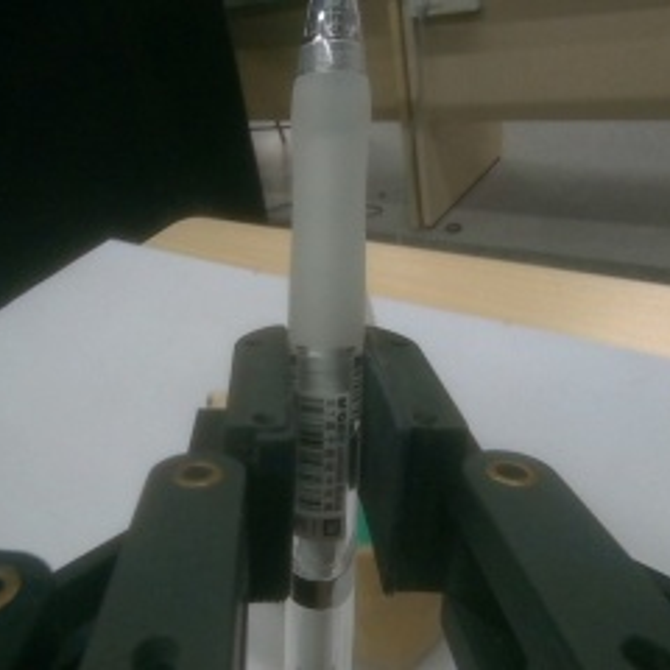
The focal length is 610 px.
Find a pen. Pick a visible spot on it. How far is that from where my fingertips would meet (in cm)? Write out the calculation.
Where the fingertips would meet: pixel (315, 370), depth ≈ 11.2 cm
Pen: pixel (330, 90), depth ≈ 8.6 cm
Forward = object depth − fingertip depth = 8.6 − 11.2 = -2.6 cm
Right of the fingertips ≈ 0.0 cm
Down from the fingertips ≈ -4.1 cm
Straight-line distance = √(forward² + right² + down²) = √((-2.6)² + 0.0² + (-4.1)²) = 4.9 cm
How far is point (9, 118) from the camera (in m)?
0.888
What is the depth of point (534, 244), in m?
1.662
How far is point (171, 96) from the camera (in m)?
1.136
